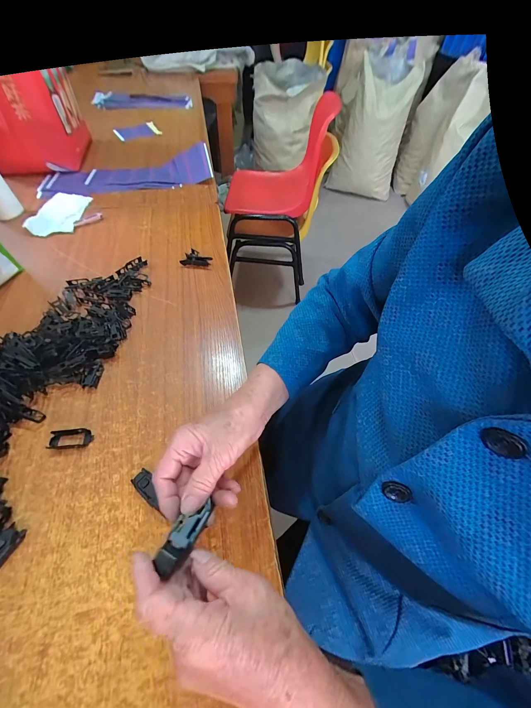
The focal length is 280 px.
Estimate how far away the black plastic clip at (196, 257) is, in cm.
58.1
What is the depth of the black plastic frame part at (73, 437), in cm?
36.6
